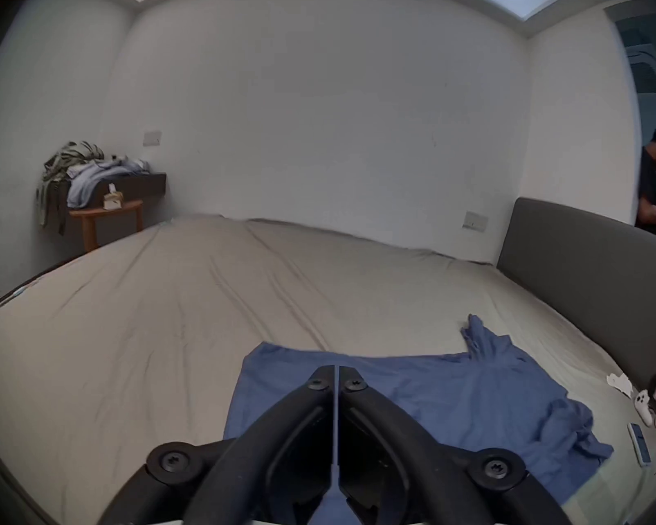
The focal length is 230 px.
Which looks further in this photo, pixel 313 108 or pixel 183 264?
pixel 313 108

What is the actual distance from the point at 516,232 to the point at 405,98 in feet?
3.415

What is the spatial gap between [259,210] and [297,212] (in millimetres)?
234

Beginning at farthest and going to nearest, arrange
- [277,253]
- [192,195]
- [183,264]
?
[192,195] > [277,253] > [183,264]

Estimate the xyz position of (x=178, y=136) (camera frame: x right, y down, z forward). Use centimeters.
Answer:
(-97.5, -80.7, 116.8)

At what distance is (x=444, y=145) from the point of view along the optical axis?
111.8 centimetres

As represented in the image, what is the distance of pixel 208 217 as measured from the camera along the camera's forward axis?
1241 millimetres

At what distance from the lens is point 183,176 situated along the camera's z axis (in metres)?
1.257

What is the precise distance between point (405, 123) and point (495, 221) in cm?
84.0

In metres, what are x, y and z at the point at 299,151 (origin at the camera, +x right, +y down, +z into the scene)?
(-0.159, -0.613, 1.189)

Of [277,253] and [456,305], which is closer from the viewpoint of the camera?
[456,305]

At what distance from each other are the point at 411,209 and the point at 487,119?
0.791m

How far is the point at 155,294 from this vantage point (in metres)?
0.470

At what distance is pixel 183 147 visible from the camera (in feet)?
3.913

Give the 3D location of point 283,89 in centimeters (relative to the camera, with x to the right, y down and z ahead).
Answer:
(-26.5, -97.5, 107.2)

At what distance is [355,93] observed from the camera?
1061mm

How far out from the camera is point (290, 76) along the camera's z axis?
104.1cm

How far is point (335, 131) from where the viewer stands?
45.01 inches

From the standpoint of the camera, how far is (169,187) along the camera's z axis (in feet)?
4.202

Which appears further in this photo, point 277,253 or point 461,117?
point 461,117

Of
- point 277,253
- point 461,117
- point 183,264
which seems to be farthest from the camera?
point 461,117

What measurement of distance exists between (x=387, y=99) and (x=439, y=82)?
36.4 centimetres

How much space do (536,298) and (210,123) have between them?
2080 mm
